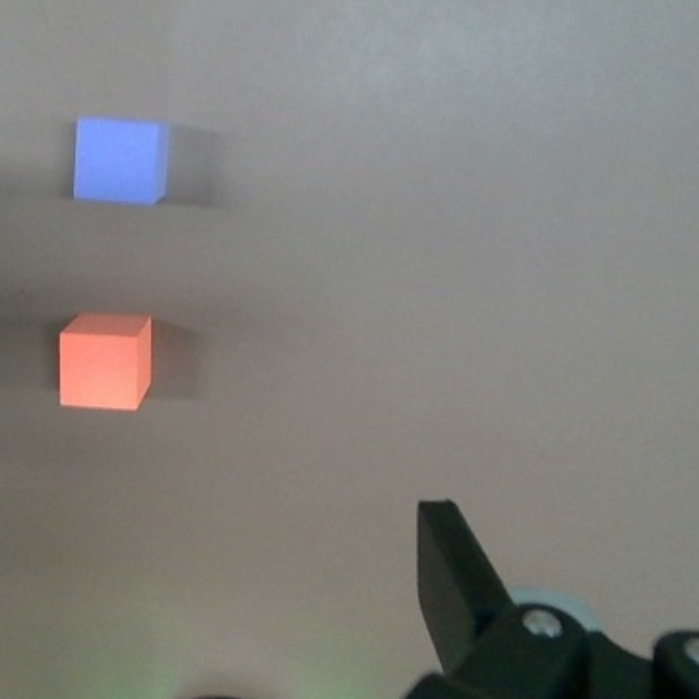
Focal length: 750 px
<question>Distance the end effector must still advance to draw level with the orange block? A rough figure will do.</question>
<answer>Looks like 42 centimeters.</answer>
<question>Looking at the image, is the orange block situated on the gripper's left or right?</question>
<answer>Left, as far as I can tell.</answer>
